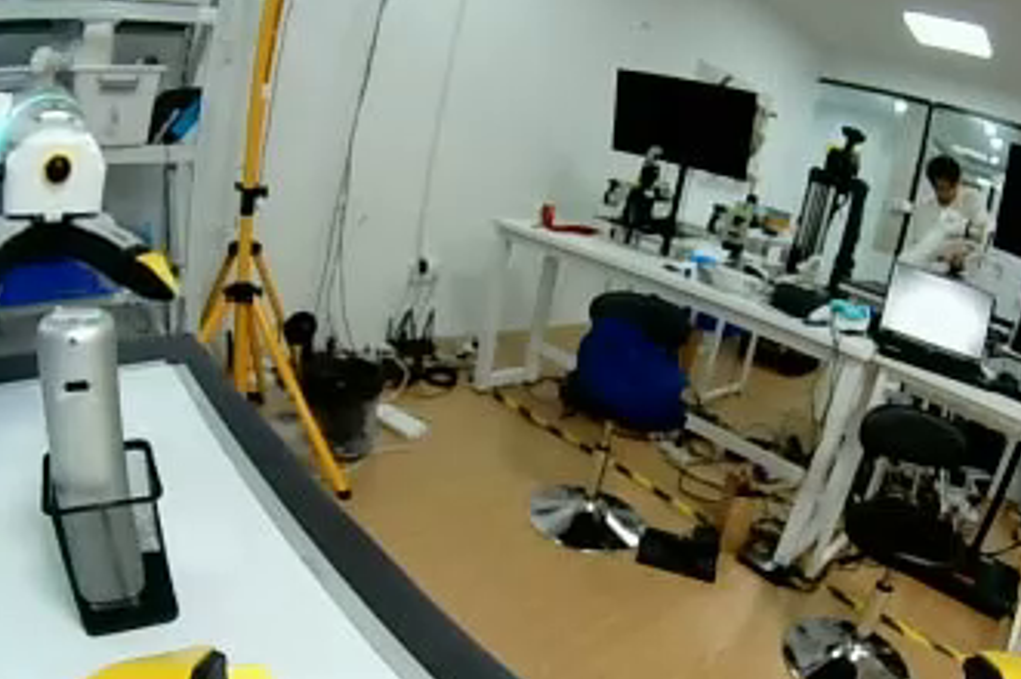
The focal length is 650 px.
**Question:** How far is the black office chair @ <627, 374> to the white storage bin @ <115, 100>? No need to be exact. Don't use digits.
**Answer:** one thousand six hundred sixty-five millimetres

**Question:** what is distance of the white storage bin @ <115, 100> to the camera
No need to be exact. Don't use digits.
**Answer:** one thousand three hundred thirteen millimetres

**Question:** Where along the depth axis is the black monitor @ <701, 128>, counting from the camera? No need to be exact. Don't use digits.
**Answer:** two thousand three hundred fifty-six millimetres

